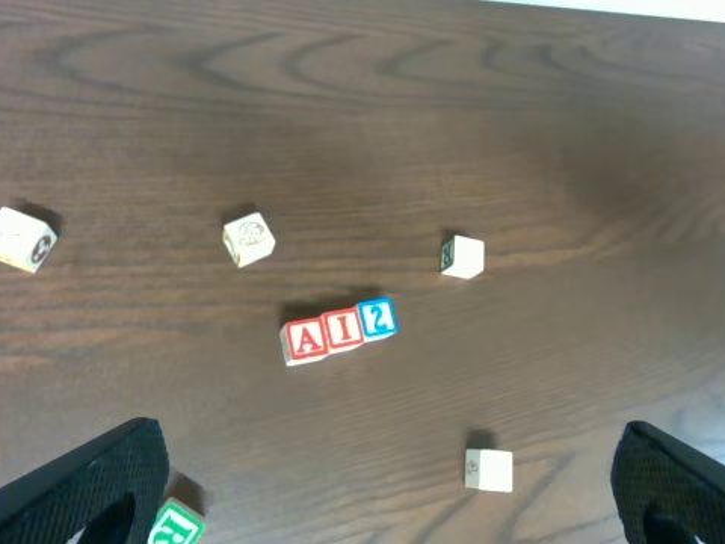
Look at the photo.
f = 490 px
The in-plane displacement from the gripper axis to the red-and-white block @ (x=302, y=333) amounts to 0.06 m to the left and 0.13 m down.
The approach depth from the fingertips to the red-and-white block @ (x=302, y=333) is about 0.25 m.
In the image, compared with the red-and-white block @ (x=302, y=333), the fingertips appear lower.
